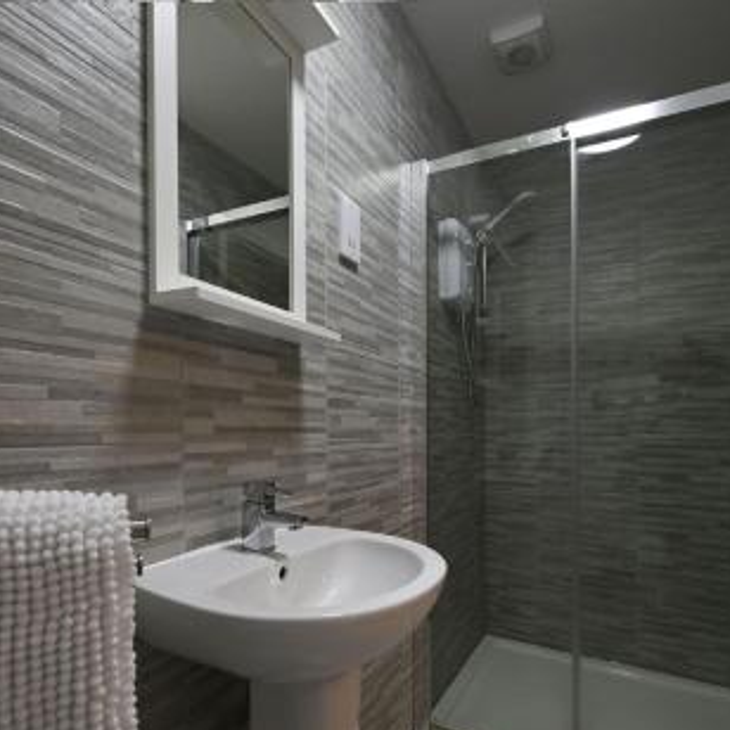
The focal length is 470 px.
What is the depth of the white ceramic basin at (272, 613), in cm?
60.3
